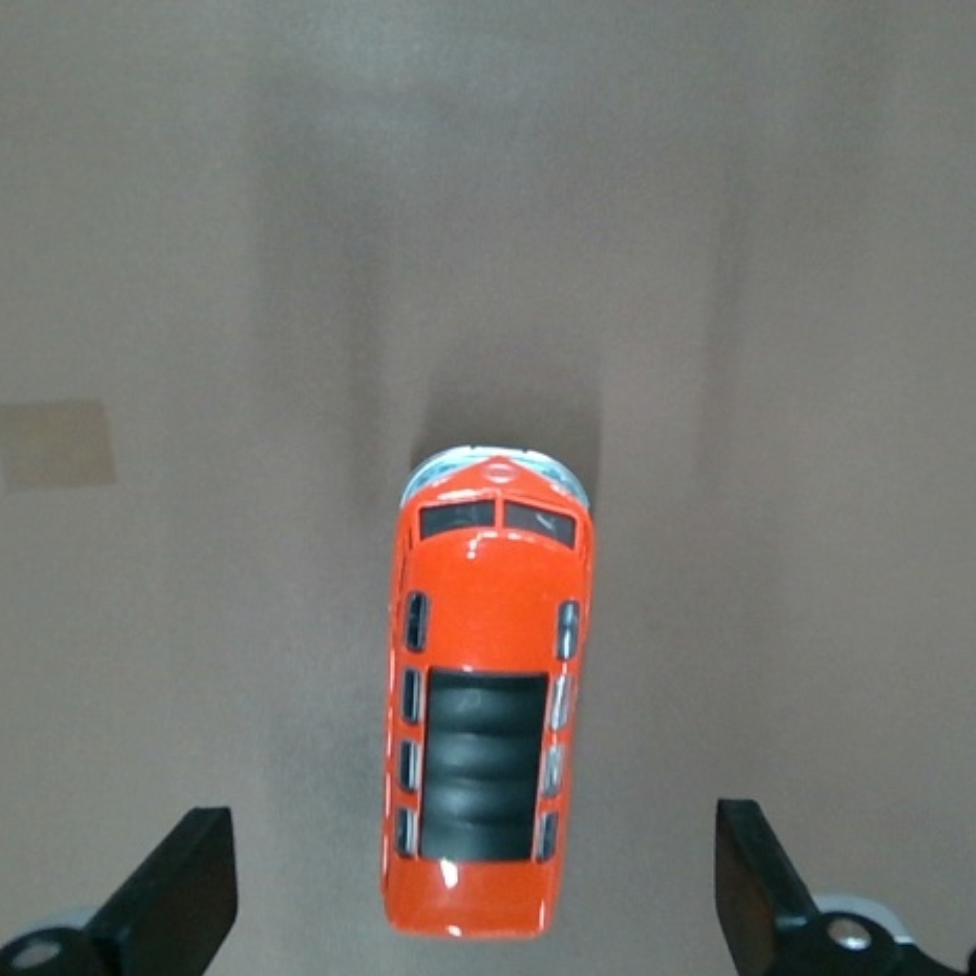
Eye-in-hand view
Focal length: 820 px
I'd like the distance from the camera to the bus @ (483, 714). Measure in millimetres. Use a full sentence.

The camera sees the bus @ (483, 714) at a depth of 185 millimetres.

